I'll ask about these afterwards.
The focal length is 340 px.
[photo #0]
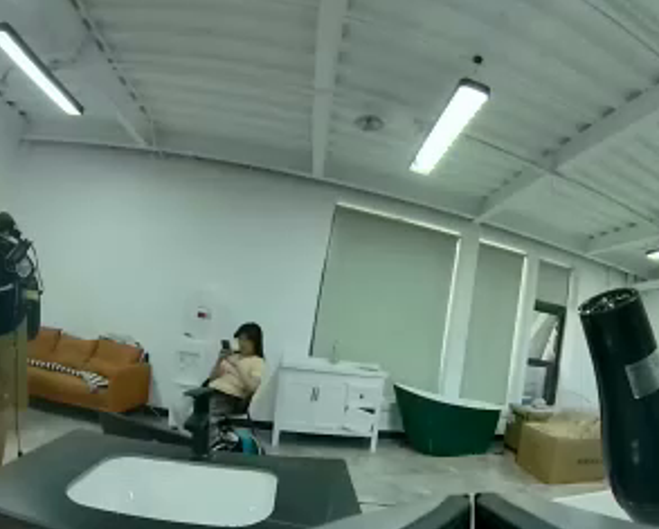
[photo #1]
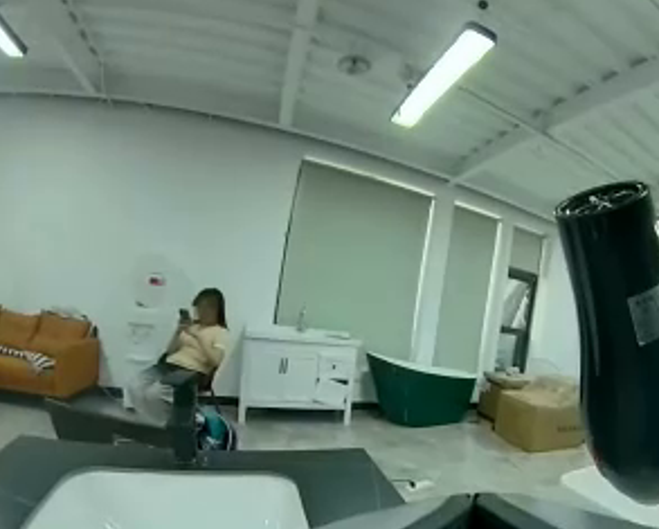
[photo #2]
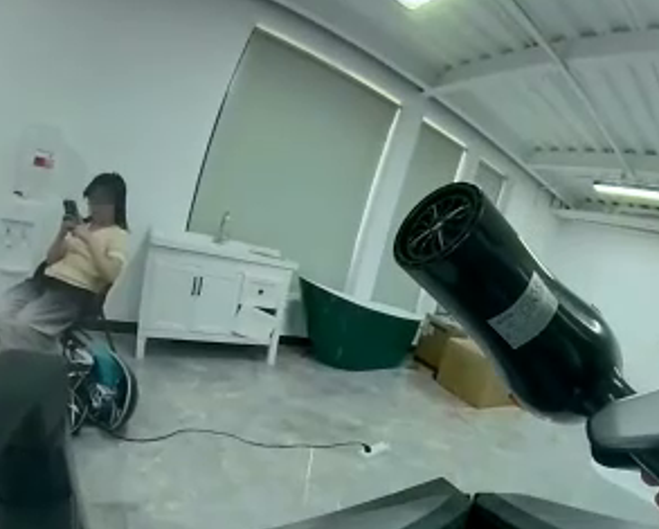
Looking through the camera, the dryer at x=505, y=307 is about 0.13 m away.
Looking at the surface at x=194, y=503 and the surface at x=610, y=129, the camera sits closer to the surface at x=194, y=503.
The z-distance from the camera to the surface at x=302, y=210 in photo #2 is 3.22 m.
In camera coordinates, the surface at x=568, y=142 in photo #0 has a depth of 2.24 m.
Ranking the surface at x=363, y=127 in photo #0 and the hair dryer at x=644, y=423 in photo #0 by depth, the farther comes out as the surface at x=363, y=127 in photo #0.
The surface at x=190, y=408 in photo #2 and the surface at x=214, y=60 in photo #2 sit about 2.48 m from each other.
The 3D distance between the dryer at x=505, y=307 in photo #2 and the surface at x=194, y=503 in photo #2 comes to 1.45 m.
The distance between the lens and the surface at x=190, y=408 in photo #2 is 1.81 m.
